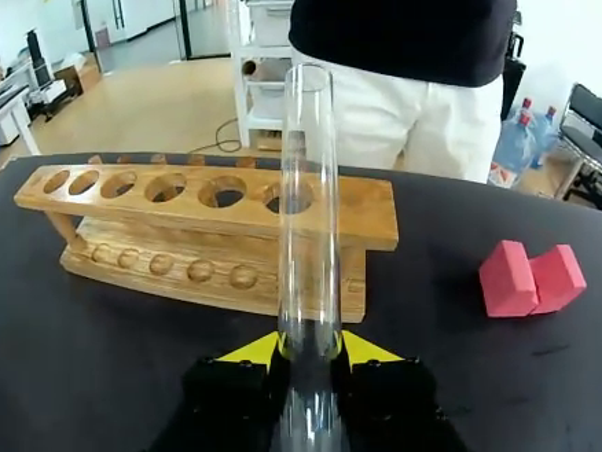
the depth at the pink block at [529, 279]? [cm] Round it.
Roughly 14 cm from the viewpoint.
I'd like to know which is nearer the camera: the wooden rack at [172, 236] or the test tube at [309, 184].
Pretty sure it's the test tube.
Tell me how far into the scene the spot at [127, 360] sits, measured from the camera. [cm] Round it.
The spot at [127, 360] sits about 15 cm away.
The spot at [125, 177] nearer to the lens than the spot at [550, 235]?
yep
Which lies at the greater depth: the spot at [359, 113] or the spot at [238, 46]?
It's the spot at [238, 46].
